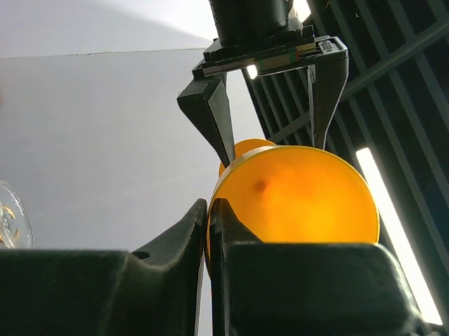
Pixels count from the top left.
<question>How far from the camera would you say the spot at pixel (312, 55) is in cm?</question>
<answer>18.1</answer>
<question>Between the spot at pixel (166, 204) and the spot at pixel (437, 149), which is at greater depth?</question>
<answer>spot at pixel (437, 149)</answer>
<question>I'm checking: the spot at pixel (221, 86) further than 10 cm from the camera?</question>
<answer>yep</answer>
